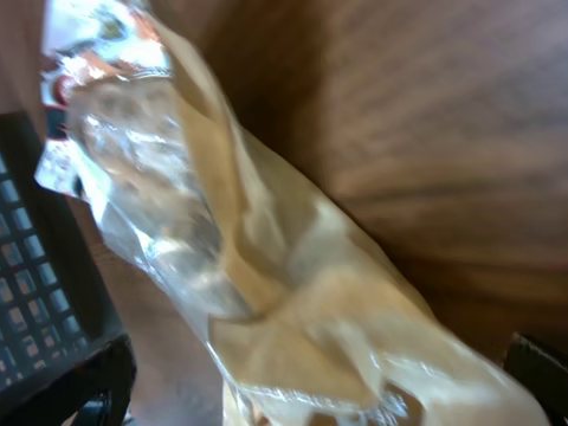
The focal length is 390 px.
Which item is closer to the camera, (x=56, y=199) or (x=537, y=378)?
(x=537, y=378)

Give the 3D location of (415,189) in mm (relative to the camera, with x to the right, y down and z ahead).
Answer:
(38, -7, 107)

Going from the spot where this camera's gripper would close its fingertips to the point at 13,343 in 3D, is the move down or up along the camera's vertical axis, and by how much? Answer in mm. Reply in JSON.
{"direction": "down", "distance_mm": 114}

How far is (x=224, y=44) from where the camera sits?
15.2cm

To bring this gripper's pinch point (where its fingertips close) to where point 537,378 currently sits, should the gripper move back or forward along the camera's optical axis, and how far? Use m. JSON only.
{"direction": "back", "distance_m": 0.018}

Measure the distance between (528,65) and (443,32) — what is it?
2.1cm

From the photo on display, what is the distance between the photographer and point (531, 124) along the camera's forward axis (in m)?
0.079

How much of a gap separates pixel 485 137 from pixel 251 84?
0.091m

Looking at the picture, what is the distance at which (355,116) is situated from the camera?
0.115m

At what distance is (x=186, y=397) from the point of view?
14.99 inches

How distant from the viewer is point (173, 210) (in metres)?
0.119

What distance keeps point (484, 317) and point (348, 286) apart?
0.129 feet

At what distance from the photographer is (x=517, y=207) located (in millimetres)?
87

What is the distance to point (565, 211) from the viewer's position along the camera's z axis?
0.079 m

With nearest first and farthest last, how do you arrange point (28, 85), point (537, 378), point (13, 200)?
point (537, 378), point (28, 85), point (13, 200)

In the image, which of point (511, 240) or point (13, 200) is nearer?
point (511, 240)

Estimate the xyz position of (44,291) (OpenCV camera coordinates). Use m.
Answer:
(-0.288, 0.095, 0.488)

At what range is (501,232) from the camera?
9.2cm

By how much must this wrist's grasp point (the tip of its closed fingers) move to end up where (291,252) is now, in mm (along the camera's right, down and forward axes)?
(-5, -22, 30)

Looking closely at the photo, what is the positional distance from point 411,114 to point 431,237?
36 mm

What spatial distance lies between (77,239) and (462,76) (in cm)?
54.2

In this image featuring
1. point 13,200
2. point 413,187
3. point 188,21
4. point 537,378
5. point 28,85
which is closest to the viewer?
point 537,378

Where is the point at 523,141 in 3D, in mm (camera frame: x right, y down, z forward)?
(54, -16, 81)

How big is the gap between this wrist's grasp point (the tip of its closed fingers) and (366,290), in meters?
0.027

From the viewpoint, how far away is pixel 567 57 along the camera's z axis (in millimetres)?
70

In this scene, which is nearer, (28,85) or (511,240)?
(511,240)
